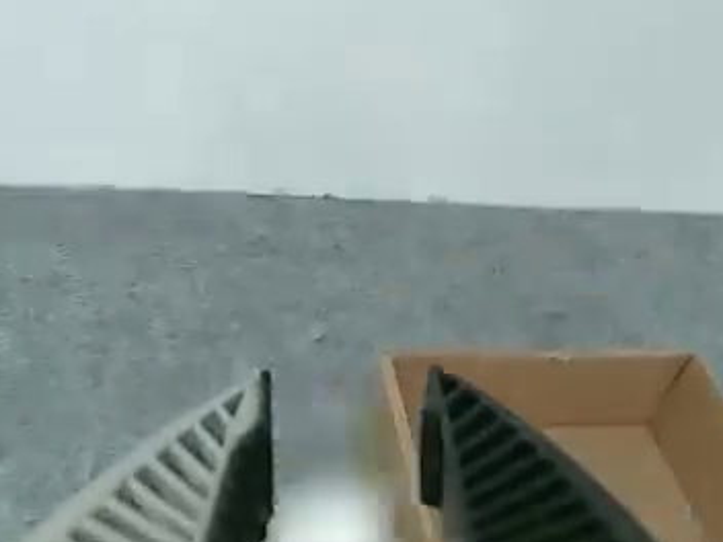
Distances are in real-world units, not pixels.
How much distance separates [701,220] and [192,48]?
0.366 meters

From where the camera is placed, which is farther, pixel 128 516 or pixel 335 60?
pixel 335 60

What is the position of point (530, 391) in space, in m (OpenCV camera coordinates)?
(0.084, 0.059, 0.457)

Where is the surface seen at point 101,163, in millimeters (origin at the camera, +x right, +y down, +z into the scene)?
(-163, -68, 582)

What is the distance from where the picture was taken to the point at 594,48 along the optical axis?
56.5 cm

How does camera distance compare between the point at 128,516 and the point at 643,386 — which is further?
the point at 643,386

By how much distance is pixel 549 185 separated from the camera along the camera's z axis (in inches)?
25.27

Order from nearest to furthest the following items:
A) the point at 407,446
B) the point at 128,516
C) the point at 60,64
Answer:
1. the point at 128,516
2. the point at 407,446
3. the point at 60,64

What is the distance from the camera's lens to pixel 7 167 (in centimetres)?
57.2

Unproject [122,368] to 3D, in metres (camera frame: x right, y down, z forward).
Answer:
(-0.115, 0.047, 0.450)

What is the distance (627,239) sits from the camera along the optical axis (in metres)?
0.620

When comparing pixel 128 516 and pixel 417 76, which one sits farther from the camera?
pixel 417 76

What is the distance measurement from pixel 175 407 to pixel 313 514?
8.6cm

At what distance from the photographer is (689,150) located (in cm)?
63.4

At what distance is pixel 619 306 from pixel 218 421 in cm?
48.2

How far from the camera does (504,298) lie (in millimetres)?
554

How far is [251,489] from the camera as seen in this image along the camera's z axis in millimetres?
116

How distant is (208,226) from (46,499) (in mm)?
208

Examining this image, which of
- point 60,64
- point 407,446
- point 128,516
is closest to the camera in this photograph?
point 128,516

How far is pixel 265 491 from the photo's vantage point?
0.124 metres

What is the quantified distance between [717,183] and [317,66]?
0.309 metres

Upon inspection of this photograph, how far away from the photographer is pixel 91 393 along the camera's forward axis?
43.4 cm

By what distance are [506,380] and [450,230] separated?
16.8 cm
